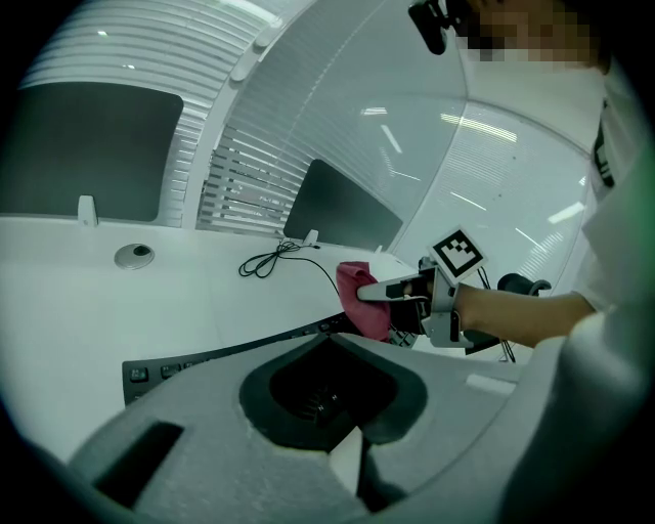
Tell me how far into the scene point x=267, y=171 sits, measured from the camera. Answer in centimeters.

34.3cm

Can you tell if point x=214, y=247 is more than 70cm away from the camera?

No

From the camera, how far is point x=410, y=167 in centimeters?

70.9cm

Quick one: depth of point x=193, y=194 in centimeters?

25.0cm

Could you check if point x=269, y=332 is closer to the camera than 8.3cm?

No

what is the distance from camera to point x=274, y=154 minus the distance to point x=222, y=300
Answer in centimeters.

14.0cm

